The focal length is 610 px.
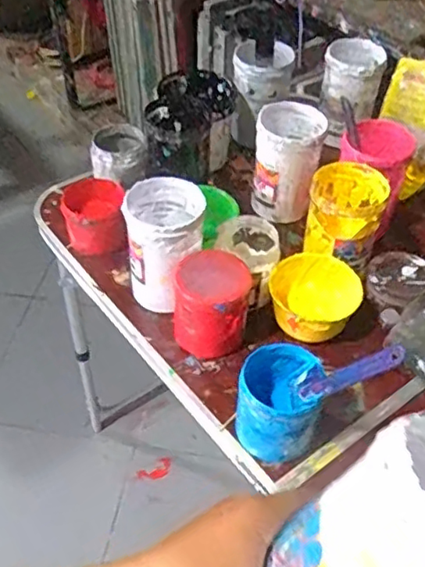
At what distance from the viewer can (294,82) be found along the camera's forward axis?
142.1cm

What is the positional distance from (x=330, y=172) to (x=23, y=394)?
1376 millimetres

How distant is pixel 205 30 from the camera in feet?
5.403

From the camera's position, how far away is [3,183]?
2.141 meters

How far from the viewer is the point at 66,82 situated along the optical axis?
239.7 cm

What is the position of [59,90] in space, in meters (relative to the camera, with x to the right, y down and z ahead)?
(-0.627, -0.789, 2.535)

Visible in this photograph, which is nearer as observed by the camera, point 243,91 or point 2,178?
point 243,91

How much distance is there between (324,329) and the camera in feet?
2.429

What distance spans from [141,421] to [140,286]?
767 millimetres

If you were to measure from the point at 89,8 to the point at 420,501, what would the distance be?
2.378 m

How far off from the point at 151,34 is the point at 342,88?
1035 mm

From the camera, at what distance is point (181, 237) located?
712 mm

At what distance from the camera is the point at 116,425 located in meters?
1.466

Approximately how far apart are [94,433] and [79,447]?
0.202 ft

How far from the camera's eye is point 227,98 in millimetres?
992

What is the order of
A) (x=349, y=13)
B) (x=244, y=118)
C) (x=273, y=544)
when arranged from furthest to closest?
1. (x=349, y=13)
2. (x=244, y=118)
3. (x=273, y=544)

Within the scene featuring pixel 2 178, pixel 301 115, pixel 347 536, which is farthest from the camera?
pixel 2 178

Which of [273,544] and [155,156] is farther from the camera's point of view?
[155,156]

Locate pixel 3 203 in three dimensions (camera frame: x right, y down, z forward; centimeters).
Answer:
(-73.7, -28.2, 217.0)

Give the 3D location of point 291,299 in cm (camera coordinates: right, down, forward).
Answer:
(10.7, 2.2, 82.4)

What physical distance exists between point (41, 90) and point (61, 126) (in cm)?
22.0

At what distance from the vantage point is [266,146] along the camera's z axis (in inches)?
33.52

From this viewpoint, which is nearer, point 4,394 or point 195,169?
point 195,169
